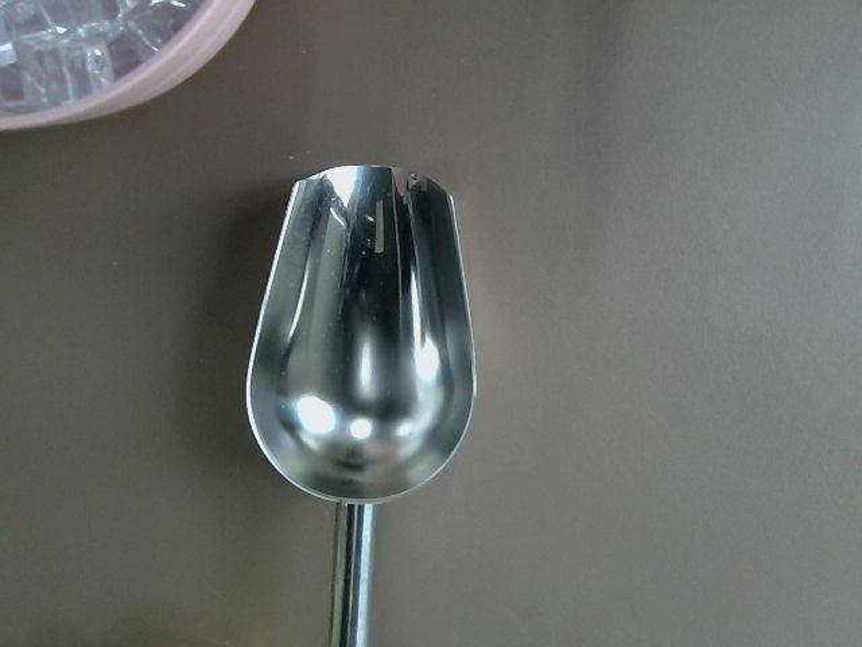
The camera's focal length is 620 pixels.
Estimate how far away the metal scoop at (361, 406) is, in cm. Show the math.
Real size ≈ 9.6 cm
Endpoints: (247, 384), (466, 428)
Size in pixels = √((466 - 247)² + (428 - 384)²) = 223 px
Depth = focal length · real size / size in pixels = 620 · 9.6 / 223 = 26.7 cm
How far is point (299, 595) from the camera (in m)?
0.33
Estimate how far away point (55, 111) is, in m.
0.20
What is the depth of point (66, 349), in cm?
30.6
